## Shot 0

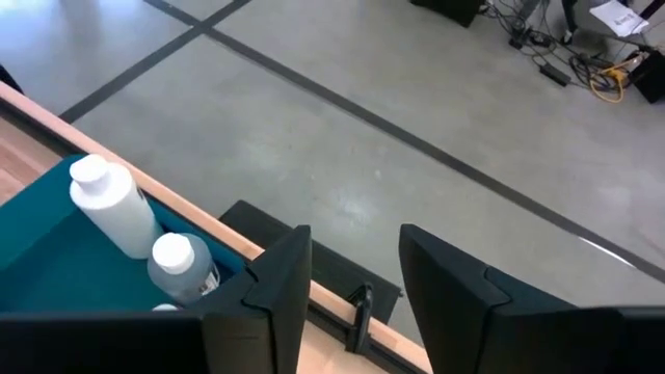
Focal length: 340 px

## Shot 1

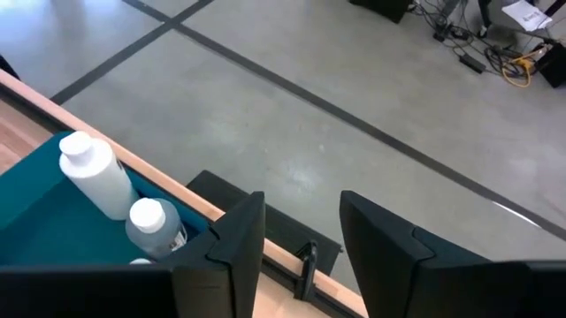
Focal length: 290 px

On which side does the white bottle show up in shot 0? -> left
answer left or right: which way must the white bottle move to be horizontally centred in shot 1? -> right
